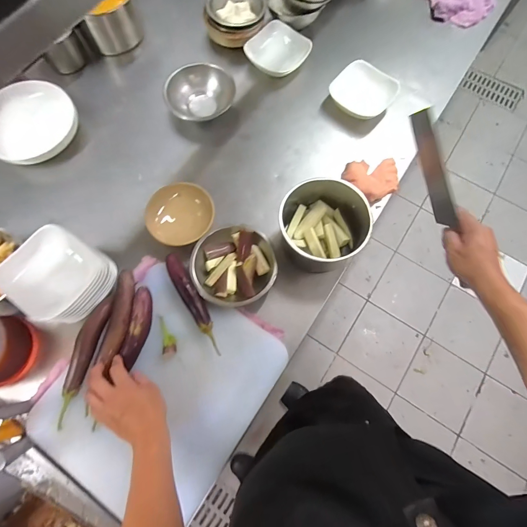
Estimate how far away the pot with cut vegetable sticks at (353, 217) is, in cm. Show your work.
Edges: (324, 177), (324, 272)
Real size ≈ 20.3 cm
Size in pixels = 272 - 177 = 95 px
Focal length ≈ 310 px
Depth = focal length × real size / size in pixels = 310 × 20.3 / 95 = 66.2 cm
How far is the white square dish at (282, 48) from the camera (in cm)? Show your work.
Edges: (256, 33), (300, 66)
Real size ≈ 14.6 cm
Size in pixels = √((300 - 256)² + (66 - 33)²) = 55 px
Depth = focal length × real size / size in pixels = 310 × 14.6 / 55 = 82.3 cm
